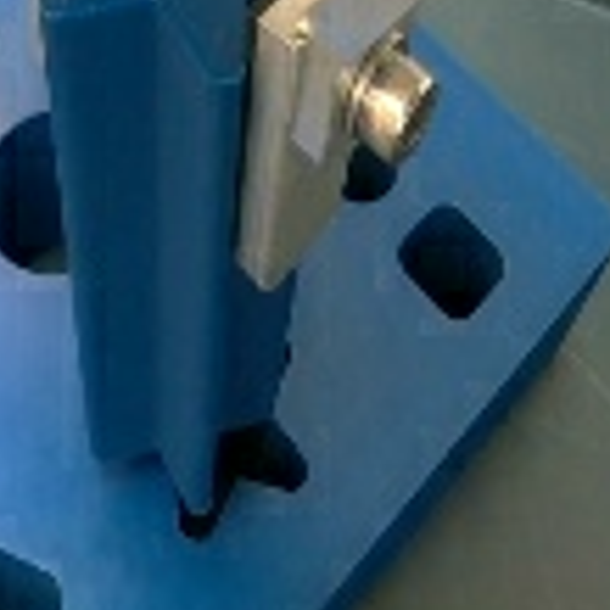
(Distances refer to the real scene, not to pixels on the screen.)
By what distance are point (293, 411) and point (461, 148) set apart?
8.0 cm

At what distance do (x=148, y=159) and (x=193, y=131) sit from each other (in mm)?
16

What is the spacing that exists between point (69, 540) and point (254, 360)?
0.199 feet

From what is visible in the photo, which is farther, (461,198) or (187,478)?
(461,198)

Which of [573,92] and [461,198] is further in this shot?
[573,92]

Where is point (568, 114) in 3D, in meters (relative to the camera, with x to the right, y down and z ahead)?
(0.091, -0.051, 0.333)

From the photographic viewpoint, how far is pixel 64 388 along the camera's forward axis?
20.7 centimetres

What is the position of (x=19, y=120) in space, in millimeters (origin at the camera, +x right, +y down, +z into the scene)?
(-81, -40, 238)

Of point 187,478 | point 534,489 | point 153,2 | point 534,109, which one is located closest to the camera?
point 153,2

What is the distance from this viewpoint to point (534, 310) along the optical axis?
0.24m

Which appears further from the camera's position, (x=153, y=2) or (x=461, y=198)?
(x=461, y=198)

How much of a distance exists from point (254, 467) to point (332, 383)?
27 mm

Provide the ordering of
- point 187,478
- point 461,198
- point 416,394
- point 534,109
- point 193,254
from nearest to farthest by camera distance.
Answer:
point 193,254
point 187,478
point 416,394
point 461,198
point 534,109

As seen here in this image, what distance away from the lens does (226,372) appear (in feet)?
0.52

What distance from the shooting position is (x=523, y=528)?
0.27m

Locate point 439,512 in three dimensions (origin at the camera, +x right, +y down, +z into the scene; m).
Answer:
(0.037, 0.045, 0.264)

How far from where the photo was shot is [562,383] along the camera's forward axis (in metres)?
0.29

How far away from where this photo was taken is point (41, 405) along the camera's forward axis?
0.673 feet

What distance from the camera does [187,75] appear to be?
114 millimetres

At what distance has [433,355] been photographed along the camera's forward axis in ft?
0.74

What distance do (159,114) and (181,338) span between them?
0.04 m

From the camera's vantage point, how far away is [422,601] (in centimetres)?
25.2
